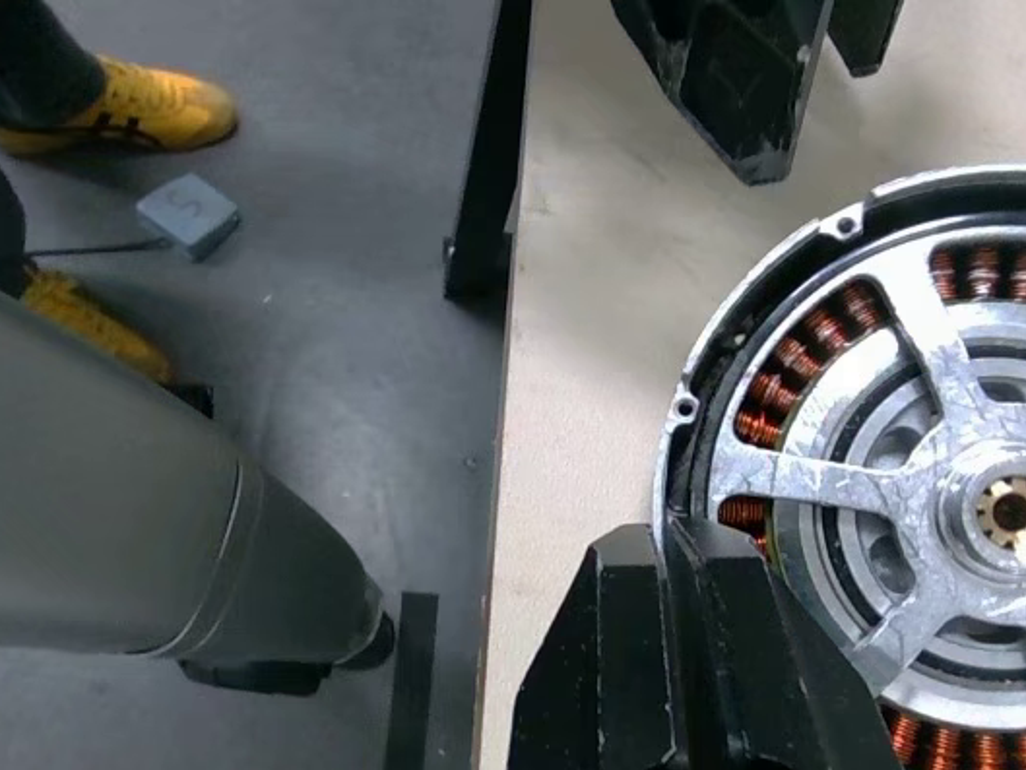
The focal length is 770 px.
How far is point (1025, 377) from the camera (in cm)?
10.5
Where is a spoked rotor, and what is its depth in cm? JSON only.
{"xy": [1019, 514], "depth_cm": 10.0}
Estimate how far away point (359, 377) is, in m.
0.82
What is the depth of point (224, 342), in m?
0.81
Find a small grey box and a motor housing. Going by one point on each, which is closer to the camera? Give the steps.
Small grey box: at (191, 210), depth ≈ 81.6 cm
Motor housing: at (784, 400), depth ≈ 11.0 cm
Compare the depths: 11.0 < 81.6
Closer: motor housing
